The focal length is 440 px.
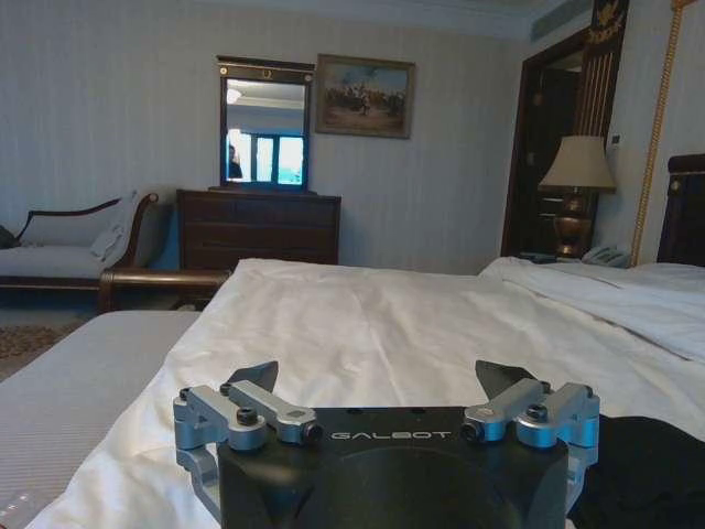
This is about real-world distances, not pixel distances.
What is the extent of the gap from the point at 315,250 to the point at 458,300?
202.5 centimetres

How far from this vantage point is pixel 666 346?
3.353ft

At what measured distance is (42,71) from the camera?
3.163m

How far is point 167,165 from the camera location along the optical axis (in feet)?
11.205

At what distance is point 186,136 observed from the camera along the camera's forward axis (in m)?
3.394

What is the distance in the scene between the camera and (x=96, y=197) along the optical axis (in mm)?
3373

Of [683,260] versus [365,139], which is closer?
[683,260]

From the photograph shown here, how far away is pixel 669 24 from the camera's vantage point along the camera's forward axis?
89.47 inches

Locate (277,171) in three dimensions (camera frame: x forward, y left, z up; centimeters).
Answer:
(353.6, 63.2, 80.4)

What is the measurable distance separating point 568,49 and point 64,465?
144.93 inches

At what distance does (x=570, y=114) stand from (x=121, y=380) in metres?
3.549

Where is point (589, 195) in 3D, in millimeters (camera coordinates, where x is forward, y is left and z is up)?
(2624, -1426, 453)

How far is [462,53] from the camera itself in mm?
3621

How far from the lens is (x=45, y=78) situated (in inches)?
125.01

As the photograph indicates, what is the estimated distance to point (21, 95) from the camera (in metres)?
3.170

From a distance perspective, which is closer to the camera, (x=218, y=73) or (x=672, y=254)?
(x=672, y=254)

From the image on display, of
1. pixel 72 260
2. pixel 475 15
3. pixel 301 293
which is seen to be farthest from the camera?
pixel 475 15

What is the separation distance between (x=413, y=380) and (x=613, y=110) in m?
2.689

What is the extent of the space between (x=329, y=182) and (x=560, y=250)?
6.117 ft

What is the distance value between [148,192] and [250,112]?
1.099m

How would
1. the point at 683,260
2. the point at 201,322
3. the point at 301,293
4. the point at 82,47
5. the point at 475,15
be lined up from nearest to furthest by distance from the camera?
the point at 201,322 → the point at 301,293 → the point at 683,260 → the point at 82,47 → the point at 475,15

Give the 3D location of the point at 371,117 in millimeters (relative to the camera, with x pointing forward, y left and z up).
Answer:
(3593, -140, 1265)

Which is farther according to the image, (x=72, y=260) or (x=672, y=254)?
(x=72, y=260)
